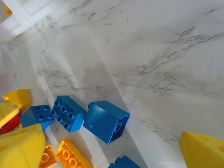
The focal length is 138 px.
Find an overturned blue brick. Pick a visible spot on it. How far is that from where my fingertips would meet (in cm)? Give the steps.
Where the fingertips would meet: pixel (112, 138), depth ≈ 9.3 cm
Overturned blue brick: pixel (106, 121), depth ≈ 14.5 cm
Ahead = object depth − fingertip depth = 14.5 − 9.3 = 5.2 cm
Right of the fingertips ≈ -0.7 cm
Down from the fingertips ≈ 0.2 cm
Total distance = √(ahead² + right² + down²) = √(5.2² + (-0.7)² + 0.2²) = 5.3 cm
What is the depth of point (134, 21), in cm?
16.8
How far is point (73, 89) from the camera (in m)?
0.213
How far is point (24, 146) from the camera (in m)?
0.073
